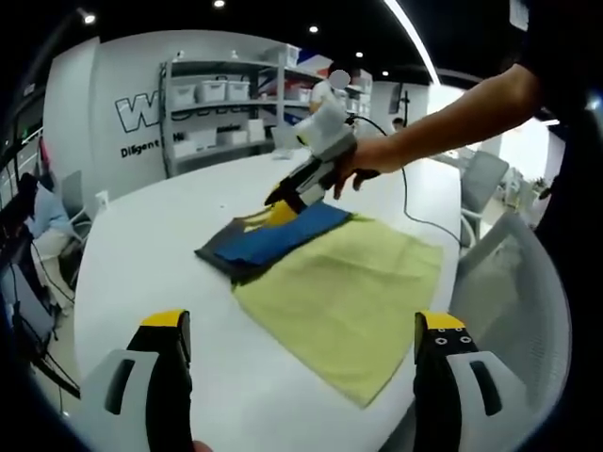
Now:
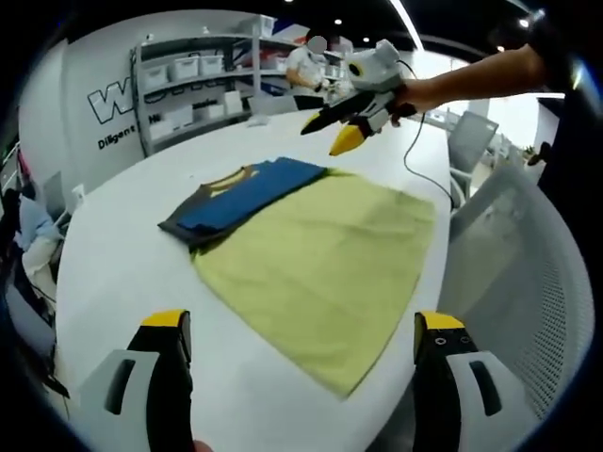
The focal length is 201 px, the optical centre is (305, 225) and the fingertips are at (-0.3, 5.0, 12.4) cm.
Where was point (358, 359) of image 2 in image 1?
[375, 376]
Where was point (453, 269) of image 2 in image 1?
[456, 308]
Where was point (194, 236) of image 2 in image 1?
[233, 268]
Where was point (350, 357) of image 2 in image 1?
[368, 375]
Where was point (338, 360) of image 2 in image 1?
[359, 377]
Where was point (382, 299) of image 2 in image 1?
[395, 330]
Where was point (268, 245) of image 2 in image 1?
[303, 282]
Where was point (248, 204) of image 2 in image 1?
[282, 243]
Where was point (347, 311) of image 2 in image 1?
[366, 338]
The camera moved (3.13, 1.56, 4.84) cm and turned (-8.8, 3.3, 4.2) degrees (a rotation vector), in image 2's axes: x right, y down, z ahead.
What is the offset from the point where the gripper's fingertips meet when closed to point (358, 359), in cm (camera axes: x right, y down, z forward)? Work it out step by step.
In image 1: (375, 376)
Lens distortion: too large to triangulate
Depth: about 14.8 cm
Right of the camera: about 4.8 cm
Down from the camera: about 12.2 cm
Offset = (right, down, depth) - fingertips = (4.8, 12.2, 14.8) - (-0.3, 5.0, 12.4) = (5.1, 7.2, 2.4) cm
Is that point where the fingertips would close? no
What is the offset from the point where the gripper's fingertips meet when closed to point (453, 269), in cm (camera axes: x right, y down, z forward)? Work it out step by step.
In image 1: (456, 308)
Lens distortion: too large to triangulate
Depth: about 23.3 cm
Right of the camera: about 22.1 cm
Down from the camera: about 6.6 cm
Offset = (right, down, depth) - fingertips = (22.1, 6.6, 23.3) - (-0.3, 5.0, 12.4) = (22.4, 1.6, 10.9) cm
Is that point where the fingertips would close? no
